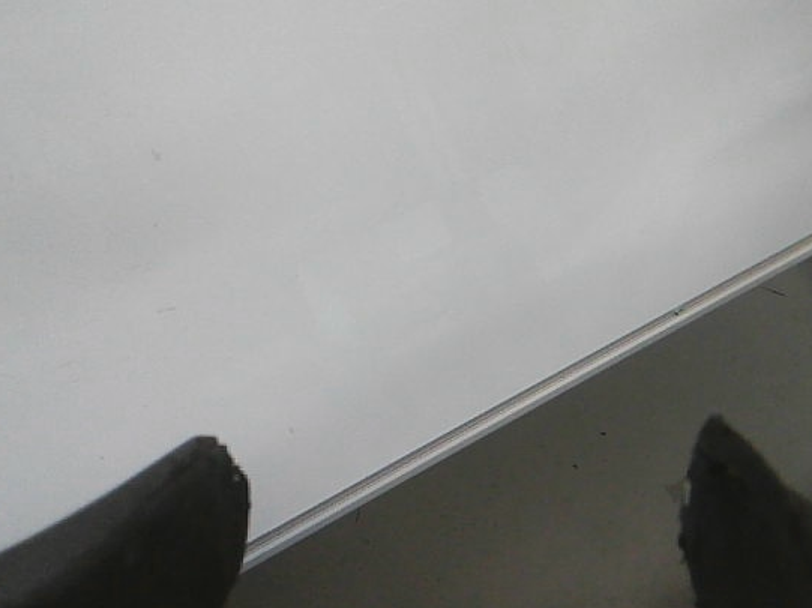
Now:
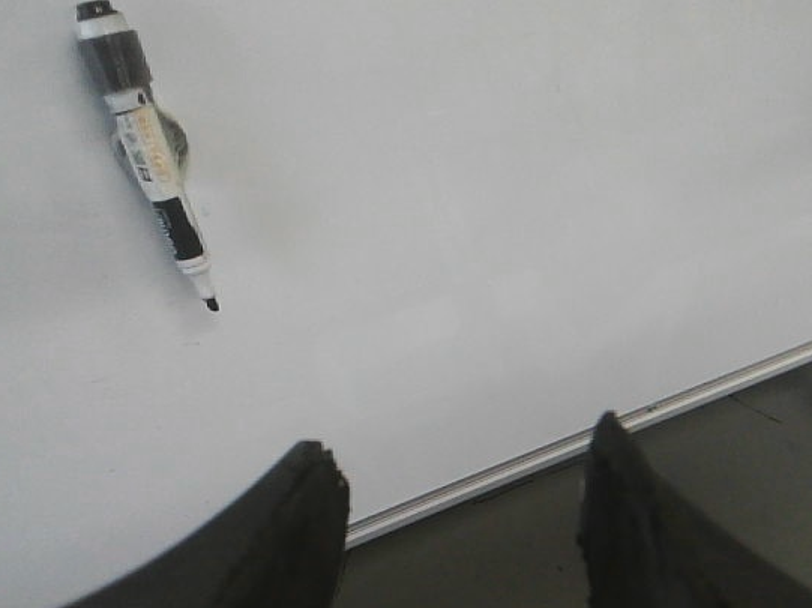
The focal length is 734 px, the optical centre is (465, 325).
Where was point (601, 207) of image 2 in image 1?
[612, 94]
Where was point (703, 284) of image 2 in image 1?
[727, 169]
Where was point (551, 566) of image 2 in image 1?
[566, 465]
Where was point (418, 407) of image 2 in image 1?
[428, 344]
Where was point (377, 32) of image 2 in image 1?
out of view
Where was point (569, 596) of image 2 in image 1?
[587, 492]
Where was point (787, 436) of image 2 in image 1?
[791, 307]
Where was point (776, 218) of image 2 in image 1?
[805, 83]
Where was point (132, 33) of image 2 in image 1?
out of view
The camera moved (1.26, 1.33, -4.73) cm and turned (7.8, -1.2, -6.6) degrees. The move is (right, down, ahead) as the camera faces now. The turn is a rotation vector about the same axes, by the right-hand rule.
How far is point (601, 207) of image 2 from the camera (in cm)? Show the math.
In image 1: (612, 94)
Lens distortion: small
Without the rotation = (612, 94) rotated by (-7.8, 1.2, 6.6) degrees = (643, 217)
Parallax in x = 643 - 601 = 42 px
Pixels from centre = 643 - 465 = 178 px
Depth = (focal length · move right - pixels from centre · move ahead) / parallax = (734 · 1.26 - 178 · (-4.73)) / 42 = (924.84 - (-841.94)) / 42 = 1766.78 / 42 = 42.1 cm
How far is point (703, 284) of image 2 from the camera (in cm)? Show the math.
In image 1: (727, 169)
Lens distortion: small
Without the rotation = (727, 169) rotated by (-7.8, 1.2, 6.6) degrees = (750, 302)
Parallax in x = 750 - 703 = 47 px
Pixels from centre = 750 - 465 = 285 px
Depth = (focal length · move right - pixels from centre · move ahead) / parallax = (734 · 1.26 - 285 · (-4.73)) / 47 = (924.84 - (-1348.05)) / 47 = 2272.89 / 47 = 48.4 cm
